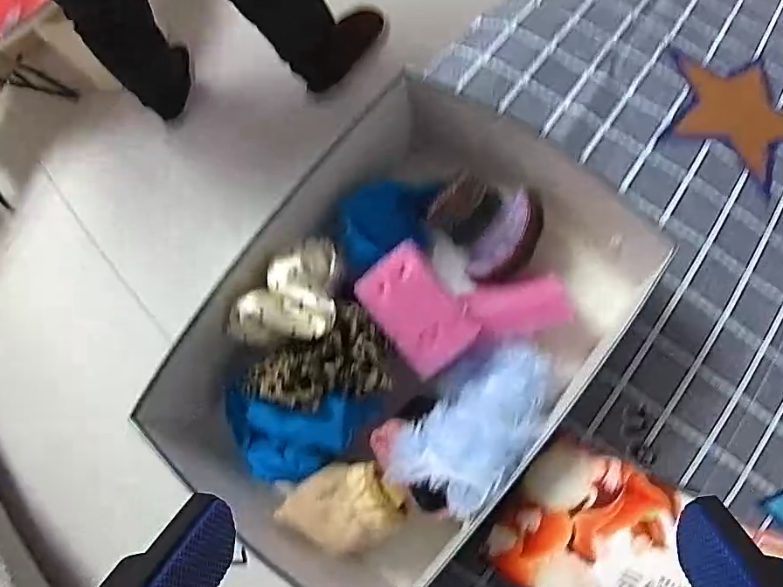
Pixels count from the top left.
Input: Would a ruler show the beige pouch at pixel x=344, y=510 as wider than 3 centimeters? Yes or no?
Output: yes
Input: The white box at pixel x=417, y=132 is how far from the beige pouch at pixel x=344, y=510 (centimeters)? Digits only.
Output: 26.7
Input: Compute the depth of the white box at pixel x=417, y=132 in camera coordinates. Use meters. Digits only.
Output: 0.376
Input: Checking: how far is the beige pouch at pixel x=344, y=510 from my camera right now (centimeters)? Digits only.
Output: 31.1
